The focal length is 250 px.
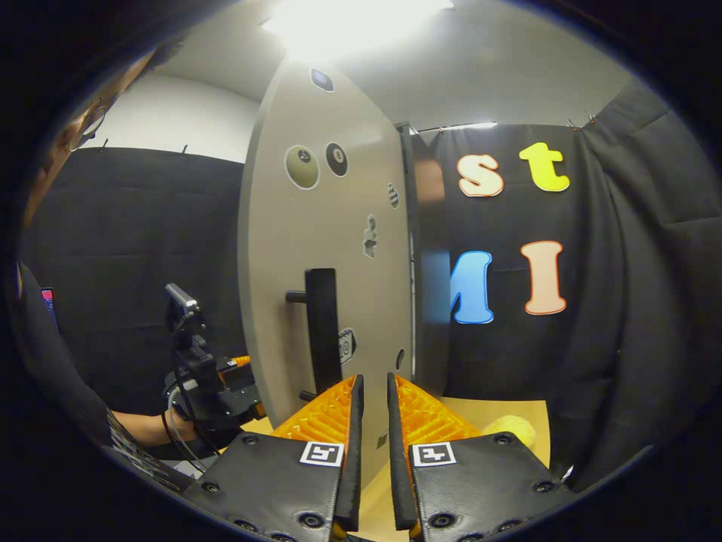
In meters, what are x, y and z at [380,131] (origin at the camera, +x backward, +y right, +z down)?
(-0.362, 0.031, -0.285)

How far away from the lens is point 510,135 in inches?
28.60

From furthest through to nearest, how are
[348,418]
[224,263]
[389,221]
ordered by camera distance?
[224,263] > [389,221] > [348,418]

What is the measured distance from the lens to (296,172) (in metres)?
0.175

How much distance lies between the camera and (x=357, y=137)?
280mm

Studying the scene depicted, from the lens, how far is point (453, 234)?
821 millimetres

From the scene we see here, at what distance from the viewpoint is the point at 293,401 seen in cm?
14.9

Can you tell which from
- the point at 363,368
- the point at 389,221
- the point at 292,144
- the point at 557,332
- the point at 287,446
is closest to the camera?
the point at 287,446

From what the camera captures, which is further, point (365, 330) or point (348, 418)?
point (365, 330)

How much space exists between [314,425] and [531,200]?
3.132 feet

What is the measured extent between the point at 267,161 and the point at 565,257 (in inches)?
34.89

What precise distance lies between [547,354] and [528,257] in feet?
1.300

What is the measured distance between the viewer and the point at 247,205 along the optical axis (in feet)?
0.442

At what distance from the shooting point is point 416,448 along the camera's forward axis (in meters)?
0.059

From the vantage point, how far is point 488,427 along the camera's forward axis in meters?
0.432

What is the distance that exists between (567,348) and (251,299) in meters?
0.919

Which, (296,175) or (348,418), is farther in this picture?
(296,175)

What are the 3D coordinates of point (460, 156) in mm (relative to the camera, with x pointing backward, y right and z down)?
(-838, 410, -553)

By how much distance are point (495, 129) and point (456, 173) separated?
1.141 feet

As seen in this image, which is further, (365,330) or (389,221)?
(389,221)

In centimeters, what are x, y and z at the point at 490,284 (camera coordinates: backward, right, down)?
(-74.0, 44.7, 5.0)

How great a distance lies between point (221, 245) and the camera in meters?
1.064

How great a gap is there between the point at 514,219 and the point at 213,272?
4.458ft
